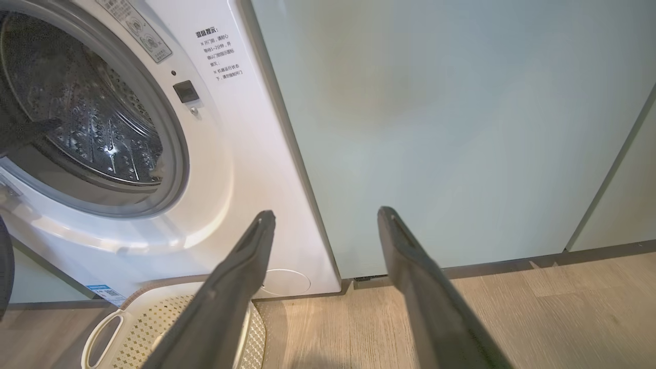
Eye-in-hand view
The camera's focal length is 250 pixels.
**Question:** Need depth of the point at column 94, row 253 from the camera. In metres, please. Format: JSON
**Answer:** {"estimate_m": 0.468}

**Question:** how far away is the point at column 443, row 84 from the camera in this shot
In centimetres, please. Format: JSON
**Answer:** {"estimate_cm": 25.9}

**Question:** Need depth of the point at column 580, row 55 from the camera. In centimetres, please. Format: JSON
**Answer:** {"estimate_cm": 23.8}

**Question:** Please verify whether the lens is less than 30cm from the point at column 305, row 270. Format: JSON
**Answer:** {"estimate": false}

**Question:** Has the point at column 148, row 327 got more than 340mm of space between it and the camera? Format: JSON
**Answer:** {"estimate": true}

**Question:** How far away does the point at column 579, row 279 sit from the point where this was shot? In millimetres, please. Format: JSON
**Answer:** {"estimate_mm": 482}

